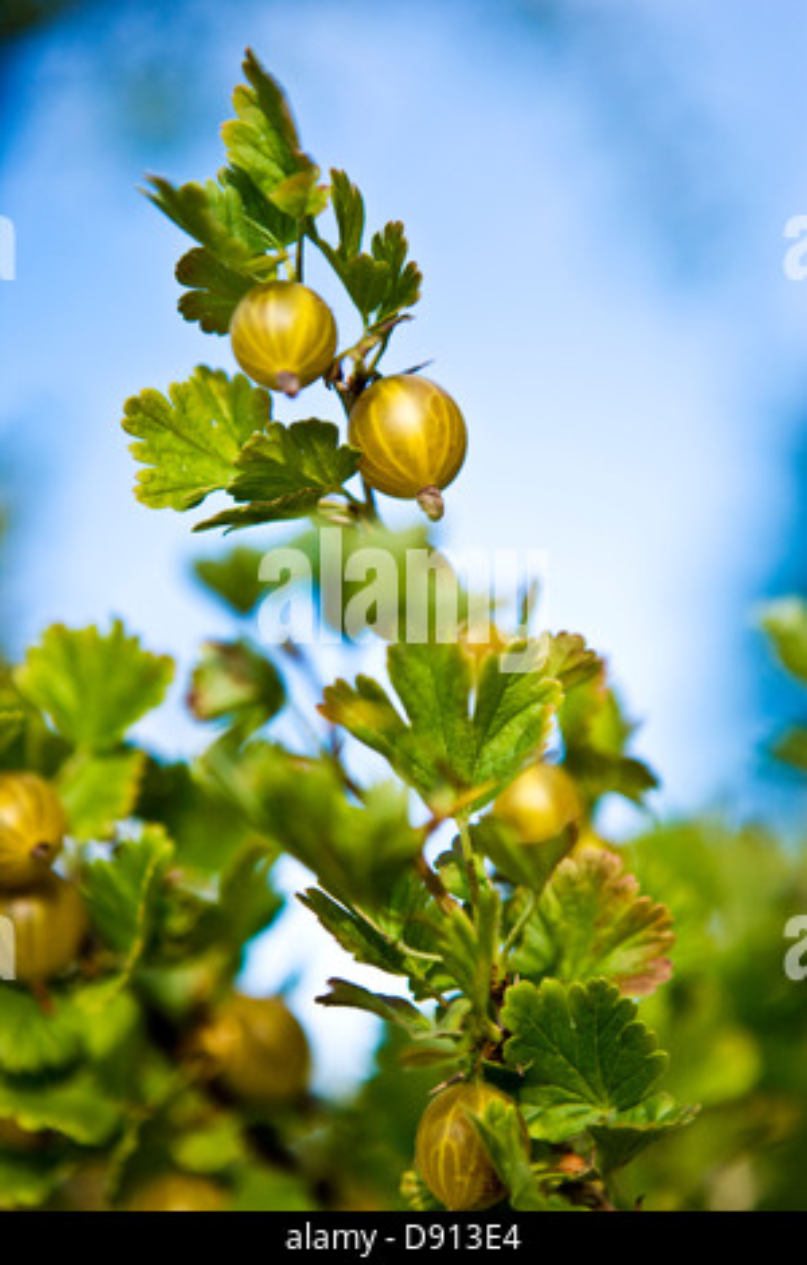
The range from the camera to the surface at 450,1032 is 23.8 centimetres.
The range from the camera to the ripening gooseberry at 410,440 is 25.1 centimetres.
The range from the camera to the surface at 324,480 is 25.3 centimetres.
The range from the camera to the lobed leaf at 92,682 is 33.4 centimetres.
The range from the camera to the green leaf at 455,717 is 24.4 centimetres.
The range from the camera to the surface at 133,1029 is 31.7 centimetres.
